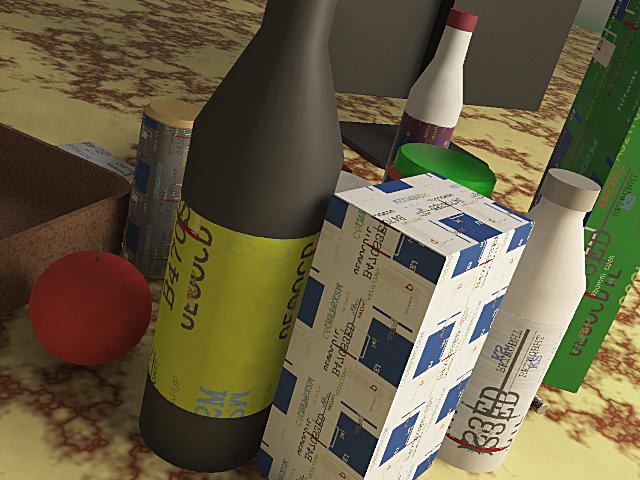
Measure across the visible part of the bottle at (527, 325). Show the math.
True size ≈ 19.6 cm
Edges: (473, 471), (583, 176)
Apparent size = √((583 − 473)² + (471 − 176)²) = 315 px
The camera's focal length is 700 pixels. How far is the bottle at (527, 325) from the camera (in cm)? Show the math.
Depth = focal length × true size ÷ apparent size = 700 × 19.6 ÷ 315 = 43.6 cm
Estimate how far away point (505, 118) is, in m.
1.450
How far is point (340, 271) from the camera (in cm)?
33.8
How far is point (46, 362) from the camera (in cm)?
44.1
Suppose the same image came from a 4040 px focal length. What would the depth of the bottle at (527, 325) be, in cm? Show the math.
Depth = focal length × true size ÷ apparent size = 4040 × 19.6 ÷ 315 = 251.4 cm
